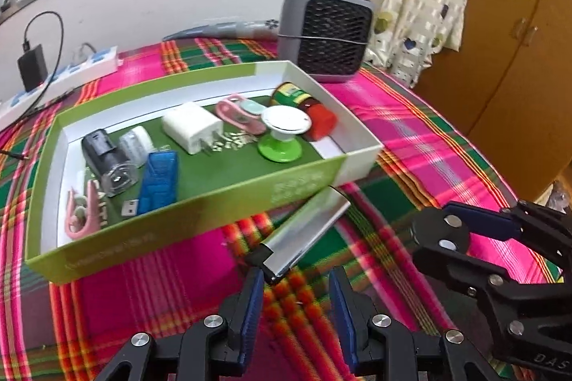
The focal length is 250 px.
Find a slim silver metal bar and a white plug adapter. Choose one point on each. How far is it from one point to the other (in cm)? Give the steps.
Slim silver metal bar: at (302, 232), depth ≈ 14.0 cm
White plug adapter: at (193, 127), depth ≈ 15.9 cm
Difference in the image plane ≈ 10.5 cm
Depth difference = 15.9 - 14.0 = 1.9 cm
Distance = √(difference in the image plane² + depth difference²) = √(10.5² + 1.9²) = 10.7 cm
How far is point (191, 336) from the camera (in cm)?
6.7
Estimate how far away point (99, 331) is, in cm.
8.9
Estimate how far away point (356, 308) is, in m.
0.083
